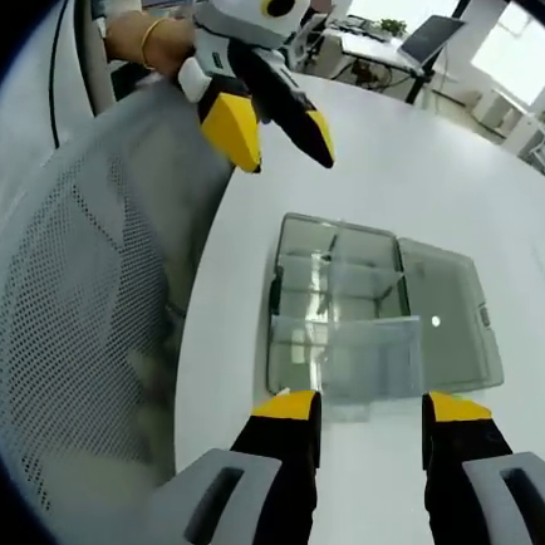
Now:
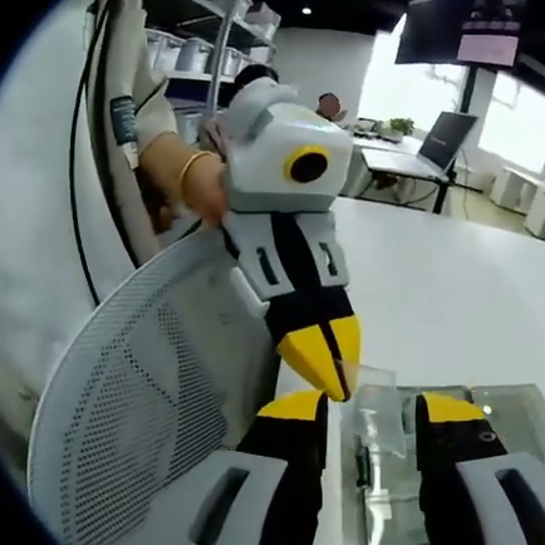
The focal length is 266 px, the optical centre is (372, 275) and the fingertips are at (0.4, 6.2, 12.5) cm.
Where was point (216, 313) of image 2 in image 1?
[162, 154]
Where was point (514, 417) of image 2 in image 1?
[444, 282]
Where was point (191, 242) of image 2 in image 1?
[147, 91]
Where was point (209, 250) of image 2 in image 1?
[161, 97]
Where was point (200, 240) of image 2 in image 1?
[155, 89]
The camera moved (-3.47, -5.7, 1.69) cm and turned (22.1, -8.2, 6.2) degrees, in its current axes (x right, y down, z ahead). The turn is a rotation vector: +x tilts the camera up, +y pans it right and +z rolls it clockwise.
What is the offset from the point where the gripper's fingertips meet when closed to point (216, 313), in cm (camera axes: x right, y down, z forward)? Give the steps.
Same point in image 1: (162, 154)
Lens distortion: too large to triangulate
Depth by eye: about 22.2 cm
Right of the camera: about -15.0 cm
Down from the camera: about 3.6 cm
Offset = (right, down, depth) - fingertips = (-15.0, 3.6, 22.2) - (0.4, 6.2, 12.5) = (-15.4, -2.6, 9.7) cm
Would the fingertips close on that exact spot? no
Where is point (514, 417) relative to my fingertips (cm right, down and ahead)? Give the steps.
Same point in image 1: (444, 282)
Lens distortion: too large to triangulate
Depth by eye: about 23.5 cm
Right of the camera: about 15.8 cm
Down from the camera: about 15.9 cm
Offset = (right, down, depth) - fingertips = (15.8, 15.9, 23.5) - (0.4, 6.2, 12.5) = (15.4, 9.7, 11.0) cm
Would the fingertips close on that exact spot? no
